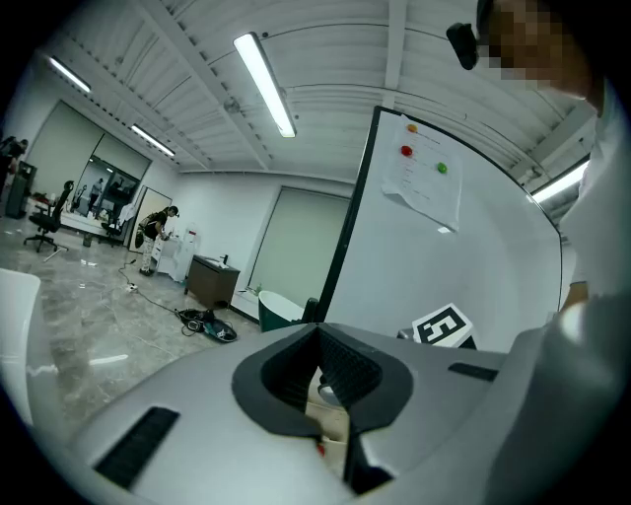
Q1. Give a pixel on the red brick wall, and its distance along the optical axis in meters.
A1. Red brick wall not visible

Q2. Give me the direct distance from the whiteboard located at (x=444, y=256) to the point at (x=277, y=132).
A2. About 2.59 metres

Q3. Figure out whether the point at (x=267, y=272) or the point at (x=282, y=307) is nearer the camera.
A3. The point at (x=282, y=307)

